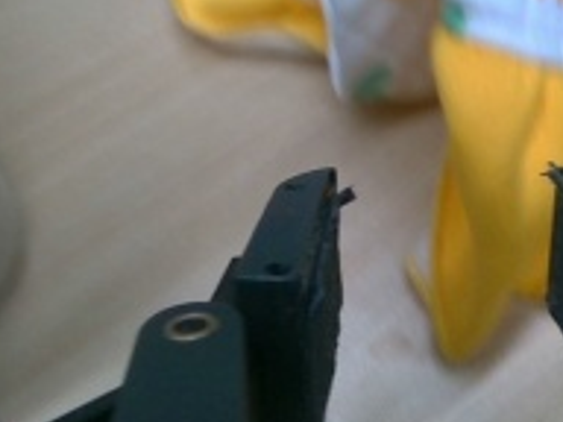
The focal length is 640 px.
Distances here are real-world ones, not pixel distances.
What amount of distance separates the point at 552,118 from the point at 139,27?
141mm

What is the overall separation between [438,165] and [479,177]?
44 mm

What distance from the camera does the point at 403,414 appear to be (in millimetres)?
146

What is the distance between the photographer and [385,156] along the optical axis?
18.1 cm

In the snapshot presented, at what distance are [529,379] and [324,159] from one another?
8.1 centimetres

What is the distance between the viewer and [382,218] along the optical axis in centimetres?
17.2

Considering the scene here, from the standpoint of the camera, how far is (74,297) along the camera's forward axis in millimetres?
174

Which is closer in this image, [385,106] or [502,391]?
[502,391]

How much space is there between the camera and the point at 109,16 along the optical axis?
224mm

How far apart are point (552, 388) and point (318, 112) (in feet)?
0.33

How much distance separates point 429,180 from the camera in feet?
0.58

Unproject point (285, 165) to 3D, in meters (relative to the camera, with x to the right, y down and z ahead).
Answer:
(0.002, -0.013, 0.185)

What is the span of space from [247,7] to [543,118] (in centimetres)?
10.6

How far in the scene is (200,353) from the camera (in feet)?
0.23

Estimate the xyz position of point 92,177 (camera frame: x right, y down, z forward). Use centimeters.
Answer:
(-5.3, -1.0, 19.2)

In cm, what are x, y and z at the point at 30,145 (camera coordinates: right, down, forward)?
(-7.3, -2.0, 20.1)

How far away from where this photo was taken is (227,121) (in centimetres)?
19.5

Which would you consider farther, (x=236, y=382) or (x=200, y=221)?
(x=200, y=221)

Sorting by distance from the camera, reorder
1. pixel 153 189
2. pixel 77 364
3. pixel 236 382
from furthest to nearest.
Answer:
pixel 153 189 > pixel 77 364 > pixel 236 382

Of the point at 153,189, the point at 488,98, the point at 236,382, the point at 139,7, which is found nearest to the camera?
the point at 236,382

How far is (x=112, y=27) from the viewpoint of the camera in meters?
0.22

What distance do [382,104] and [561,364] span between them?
9.0 cm

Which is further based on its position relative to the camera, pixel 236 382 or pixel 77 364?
pixel 77 364
